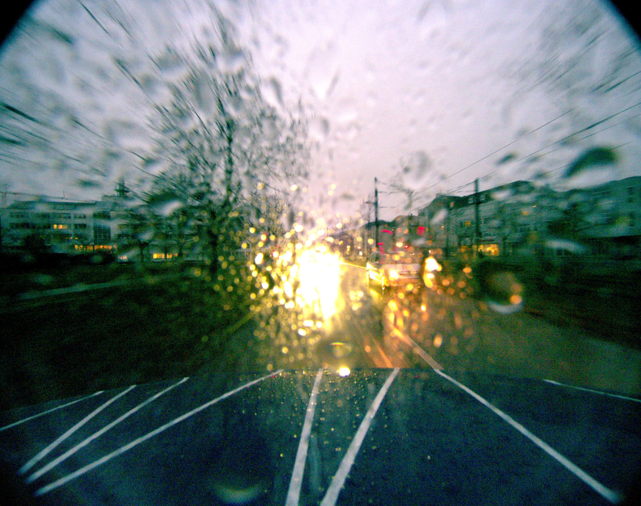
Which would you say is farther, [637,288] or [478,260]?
[478,260]

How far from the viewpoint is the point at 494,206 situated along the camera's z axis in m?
54.4

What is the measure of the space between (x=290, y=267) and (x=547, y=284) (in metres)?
21.5

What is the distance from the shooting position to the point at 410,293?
9051 millimetres

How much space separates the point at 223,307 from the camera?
6924 millimetres

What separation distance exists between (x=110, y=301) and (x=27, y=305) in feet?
8.24

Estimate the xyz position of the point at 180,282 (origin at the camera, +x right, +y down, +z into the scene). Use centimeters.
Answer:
(-866, 166, 1376)

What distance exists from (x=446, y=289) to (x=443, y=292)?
0.20 m

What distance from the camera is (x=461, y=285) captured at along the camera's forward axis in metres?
8.98

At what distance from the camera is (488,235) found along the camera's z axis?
56.4 meters

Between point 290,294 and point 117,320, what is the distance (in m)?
5.48

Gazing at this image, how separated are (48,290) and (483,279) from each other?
2166 centimetres

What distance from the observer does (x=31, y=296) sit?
9.64 metres

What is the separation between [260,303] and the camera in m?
7.36

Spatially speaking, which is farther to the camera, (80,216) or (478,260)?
(80,216)

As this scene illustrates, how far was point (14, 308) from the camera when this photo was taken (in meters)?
7.18

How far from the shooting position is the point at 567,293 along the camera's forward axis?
5.22 meters

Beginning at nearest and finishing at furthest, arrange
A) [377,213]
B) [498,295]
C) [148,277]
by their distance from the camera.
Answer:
[498,295] < [148,277] < [377,213]

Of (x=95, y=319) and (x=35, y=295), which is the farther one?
(x=35, y=295)

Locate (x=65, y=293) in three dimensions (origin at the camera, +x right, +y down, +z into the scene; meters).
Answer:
(-11.90, 1.75, 10.47)

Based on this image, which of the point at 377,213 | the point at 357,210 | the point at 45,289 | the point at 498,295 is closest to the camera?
the point at 498,295

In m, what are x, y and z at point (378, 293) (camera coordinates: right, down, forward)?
(2.35, 1.58, 9.35)

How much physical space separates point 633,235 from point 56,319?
195 feet
